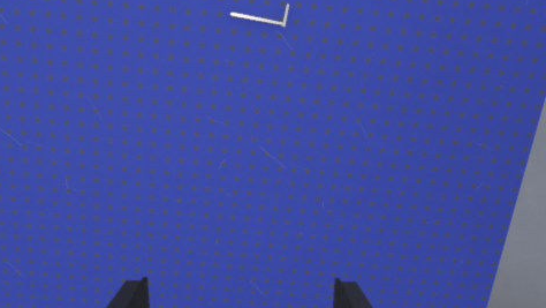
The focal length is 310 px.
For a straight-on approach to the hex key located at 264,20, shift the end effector 0.02 m right and 0.10 m up.
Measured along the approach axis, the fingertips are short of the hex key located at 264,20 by 0.26 m.
